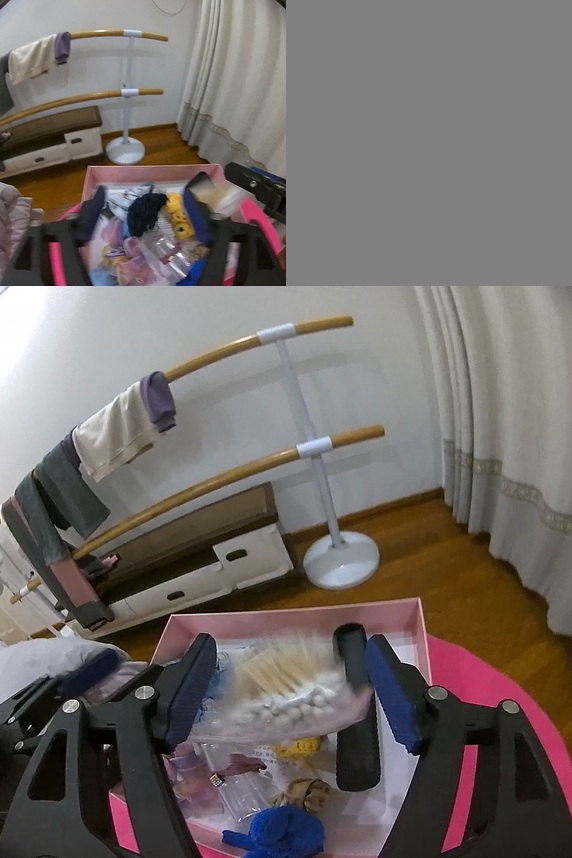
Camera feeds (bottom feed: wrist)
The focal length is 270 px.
### Estimate how far from the lens pixel (x=196, y=391) is. Tell me briefly.
Around 1.004 m.

### What distance is there between pixel (x=183, y=346) and the pink box at (x=291, y=614)? Tell me briefly.
Estimated: 1.268 m.

### In this picture, how far from the camera is the pink box at (x=291, y=614)? Answer in a sentence.
I'd estimate 0.267 m.

### What distance is pixel (x=423, y=652) from the camera at? Tell me briefly.
Maybe 0.203 m.

### how far is pixel (x=355, y=516) from pixel (x=106, y=429) in real life
Tell me briefly.
Looks like 1.393 m.

### Can you tell me which is farther away, pixel (x=300, y=621) or pixel (x=106, y=429)? Answer in a sentence.
Pixel (x=106, y=429), it's more distant.

### Which sits in front relative to the camera, pixel (x=183, y=346) or pixel (x=355, y=516)? Tell me briefly.
Pixel (x=183, y=346), I think.

### How distant is pixel (x=196, y=391) from pixel (x=423, y=652)? Tell me briefly.
About 1.312 m apart.

